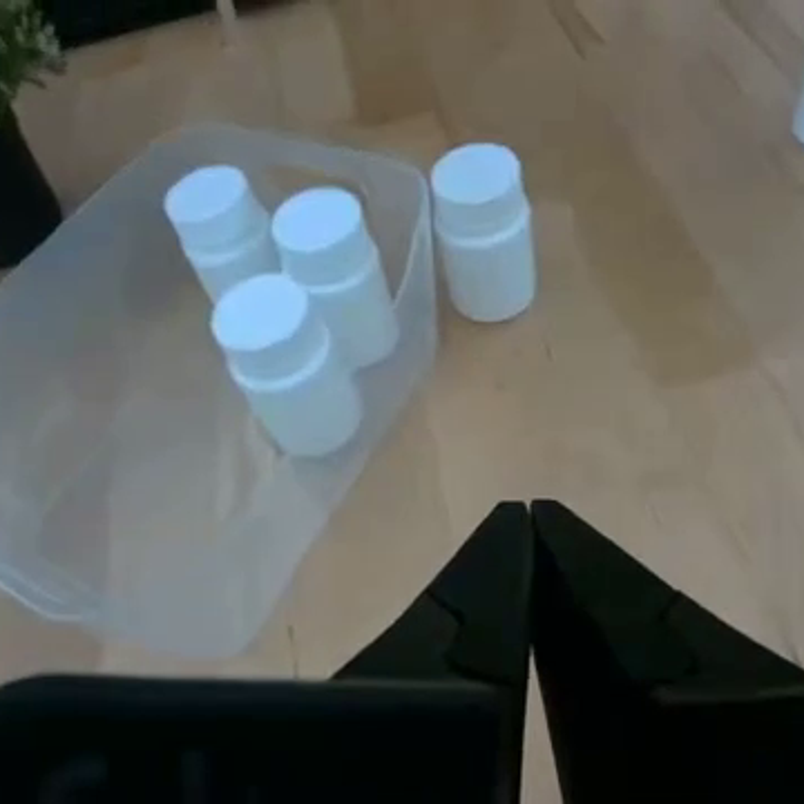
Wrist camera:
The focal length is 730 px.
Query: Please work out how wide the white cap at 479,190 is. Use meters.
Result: 0.034 meters
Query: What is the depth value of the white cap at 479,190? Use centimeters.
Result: 28.1 centimeters
